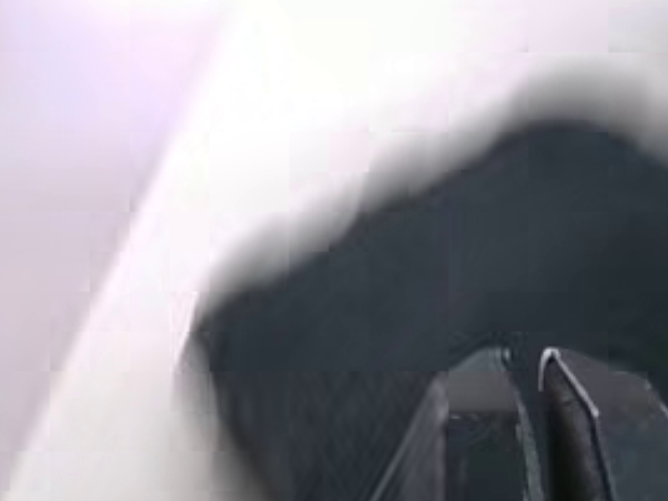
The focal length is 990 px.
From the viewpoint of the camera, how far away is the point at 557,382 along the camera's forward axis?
8.1 cm

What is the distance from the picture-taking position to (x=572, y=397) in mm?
78

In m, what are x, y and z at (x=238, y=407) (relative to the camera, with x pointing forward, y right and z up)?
(0.238, -0.023, -0.038)

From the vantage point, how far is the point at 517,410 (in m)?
0.077

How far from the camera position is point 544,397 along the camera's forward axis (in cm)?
8.4

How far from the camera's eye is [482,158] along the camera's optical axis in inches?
10.78

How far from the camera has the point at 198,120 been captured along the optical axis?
1.270 ft

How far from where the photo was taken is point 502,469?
0.070 metres

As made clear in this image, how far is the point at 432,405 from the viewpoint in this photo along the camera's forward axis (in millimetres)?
79

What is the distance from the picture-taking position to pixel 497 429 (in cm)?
7.5
